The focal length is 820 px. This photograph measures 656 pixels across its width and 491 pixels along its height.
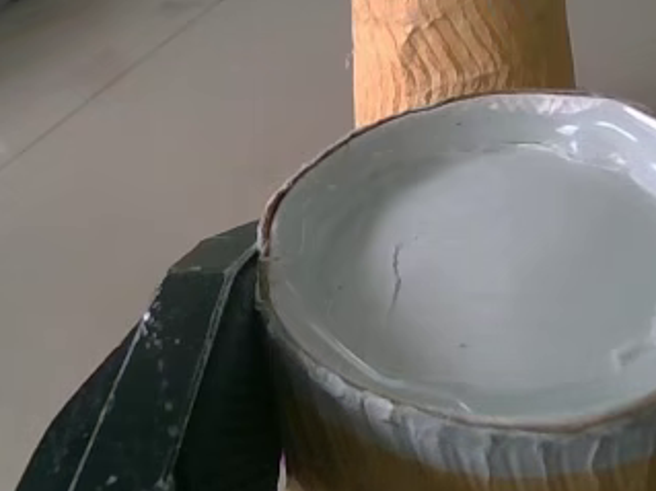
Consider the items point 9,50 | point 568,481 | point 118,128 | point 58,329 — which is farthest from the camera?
point 9,50

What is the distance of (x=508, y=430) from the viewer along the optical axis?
0.062 m

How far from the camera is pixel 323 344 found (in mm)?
73

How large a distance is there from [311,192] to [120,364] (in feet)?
0.098

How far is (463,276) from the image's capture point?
7.9 centimetres

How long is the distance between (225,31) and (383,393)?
31.4cm

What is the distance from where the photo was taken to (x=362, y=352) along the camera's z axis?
0.072 m

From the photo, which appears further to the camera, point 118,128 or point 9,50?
point 9,50

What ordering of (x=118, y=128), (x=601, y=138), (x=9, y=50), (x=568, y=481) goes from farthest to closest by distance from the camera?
1. (x=9, y=50)
2. (x=118, y=128)
3. (x=601, y=138)
4. (x=568, y=481)

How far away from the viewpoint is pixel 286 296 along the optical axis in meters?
0.080

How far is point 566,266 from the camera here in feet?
0.253

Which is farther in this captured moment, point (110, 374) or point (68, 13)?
point (68, 13)

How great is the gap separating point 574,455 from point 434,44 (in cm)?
11.0

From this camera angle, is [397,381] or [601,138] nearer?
[397,381]

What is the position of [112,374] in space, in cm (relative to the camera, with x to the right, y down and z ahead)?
(-1.8, 1.1, 7.3)

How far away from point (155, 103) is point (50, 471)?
10.16 inches

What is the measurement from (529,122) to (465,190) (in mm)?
14

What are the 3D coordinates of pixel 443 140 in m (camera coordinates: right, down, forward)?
(0.014, -0.013, 0.098)

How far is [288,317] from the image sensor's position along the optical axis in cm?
7.7

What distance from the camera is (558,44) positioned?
164 millimetres

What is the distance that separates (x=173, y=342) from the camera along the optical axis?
74 millimetres

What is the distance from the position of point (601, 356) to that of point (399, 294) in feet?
0.066

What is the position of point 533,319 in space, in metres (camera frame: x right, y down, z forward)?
(0.019, 0.007, 0.072)
